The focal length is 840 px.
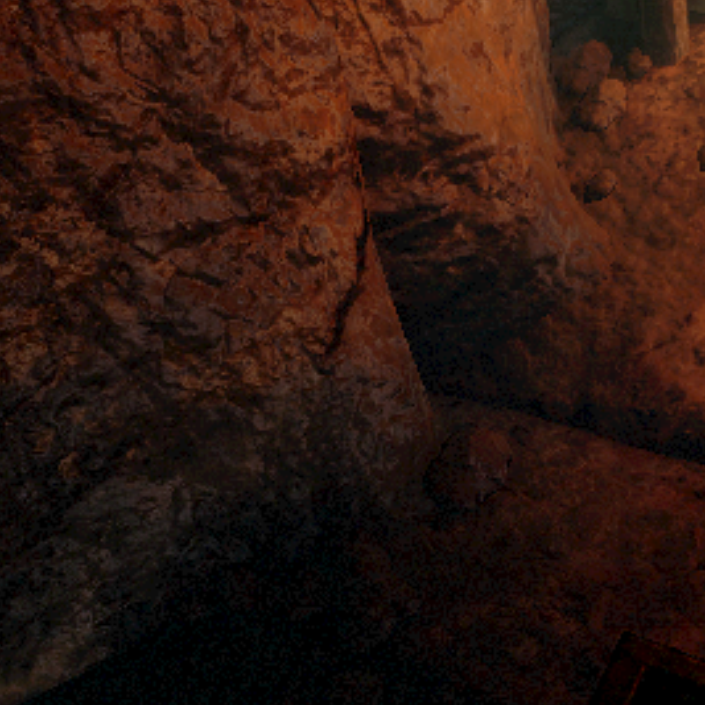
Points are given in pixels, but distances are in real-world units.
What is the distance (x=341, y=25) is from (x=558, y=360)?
2.03 m

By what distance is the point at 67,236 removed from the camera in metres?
2.89

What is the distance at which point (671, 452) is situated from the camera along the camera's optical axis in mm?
4015

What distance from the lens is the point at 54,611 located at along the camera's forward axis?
3200mm

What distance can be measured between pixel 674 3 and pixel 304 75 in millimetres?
3274

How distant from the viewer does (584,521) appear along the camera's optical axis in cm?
350

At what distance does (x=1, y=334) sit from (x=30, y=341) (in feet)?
0.34

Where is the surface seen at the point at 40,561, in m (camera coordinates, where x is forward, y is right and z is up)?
(3.10, -1.13, -0.77)

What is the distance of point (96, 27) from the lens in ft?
8.92

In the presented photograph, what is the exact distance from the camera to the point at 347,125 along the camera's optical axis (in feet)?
11.7

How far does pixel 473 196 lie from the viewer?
13.7 ft

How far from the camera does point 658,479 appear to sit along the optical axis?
3691mm

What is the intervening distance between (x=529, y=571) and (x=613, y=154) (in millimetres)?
3048

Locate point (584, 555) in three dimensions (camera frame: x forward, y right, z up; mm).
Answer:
(3353, 949, -833)

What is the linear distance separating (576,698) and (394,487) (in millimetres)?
1182

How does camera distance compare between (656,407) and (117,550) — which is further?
(656,407)

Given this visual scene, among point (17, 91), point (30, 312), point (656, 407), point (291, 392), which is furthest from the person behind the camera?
point (656, 407)

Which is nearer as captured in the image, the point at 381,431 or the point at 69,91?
the point at 69,91

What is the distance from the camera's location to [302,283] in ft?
11.3

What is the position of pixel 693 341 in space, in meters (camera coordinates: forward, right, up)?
(4.17, 1.71, 0.04)

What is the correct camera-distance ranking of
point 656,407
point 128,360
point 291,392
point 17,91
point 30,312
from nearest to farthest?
1. point 17,91
2. point 30,312
3. point 128,360
4. point 291,392
5. point 656,407

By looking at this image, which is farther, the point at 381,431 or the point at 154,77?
the point at 381,431

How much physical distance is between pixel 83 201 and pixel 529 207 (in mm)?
2325
